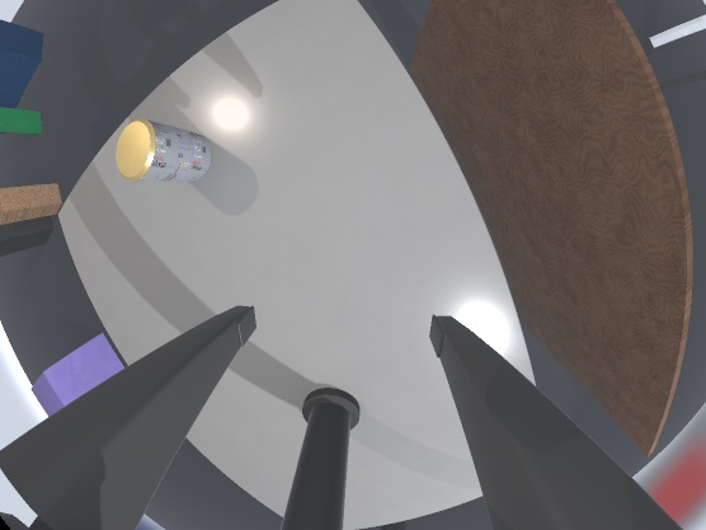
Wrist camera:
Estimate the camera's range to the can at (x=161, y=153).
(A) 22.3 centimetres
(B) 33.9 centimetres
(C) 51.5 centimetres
(A)
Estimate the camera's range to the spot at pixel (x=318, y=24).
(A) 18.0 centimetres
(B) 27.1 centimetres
(B)
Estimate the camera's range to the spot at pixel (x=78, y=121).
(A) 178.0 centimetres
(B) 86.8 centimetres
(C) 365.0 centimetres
(B)
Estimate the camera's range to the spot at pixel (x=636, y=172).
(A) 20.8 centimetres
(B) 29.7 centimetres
(A)
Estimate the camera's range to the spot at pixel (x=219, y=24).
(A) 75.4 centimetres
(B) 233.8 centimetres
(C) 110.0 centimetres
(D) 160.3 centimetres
(A)
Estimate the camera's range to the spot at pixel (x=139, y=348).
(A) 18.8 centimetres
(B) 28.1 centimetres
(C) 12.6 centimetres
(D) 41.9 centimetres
(D)
